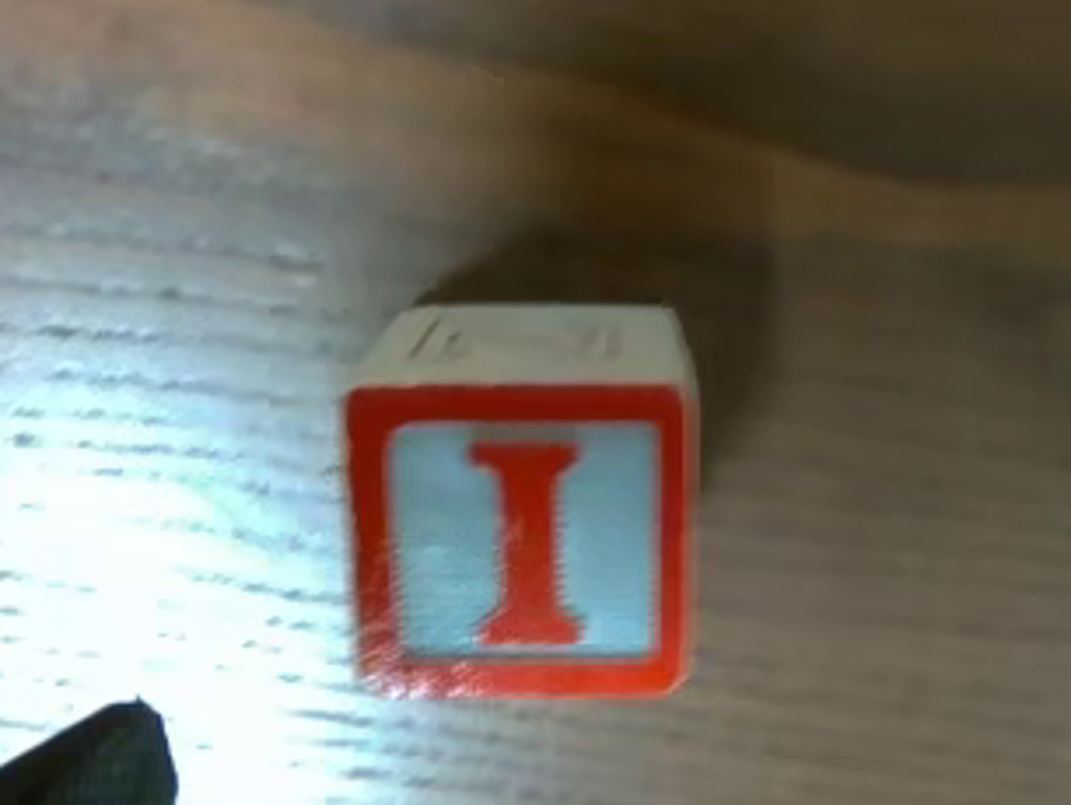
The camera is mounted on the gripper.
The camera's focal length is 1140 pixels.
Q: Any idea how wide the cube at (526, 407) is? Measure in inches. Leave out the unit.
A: 1.1
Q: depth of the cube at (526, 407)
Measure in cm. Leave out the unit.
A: 9.5
